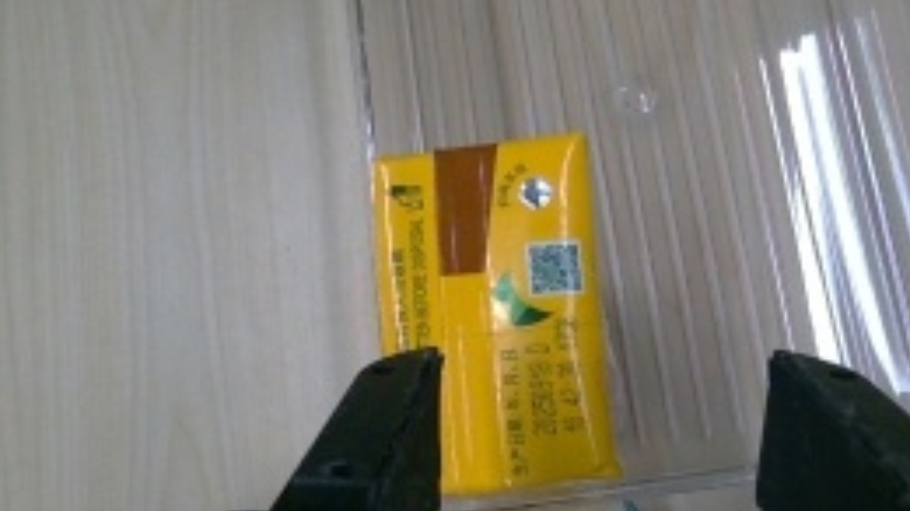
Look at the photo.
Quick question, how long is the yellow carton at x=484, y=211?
My estimate is 6.2 centimeters.
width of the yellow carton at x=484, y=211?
I'd put it at 3.9 centimeters.
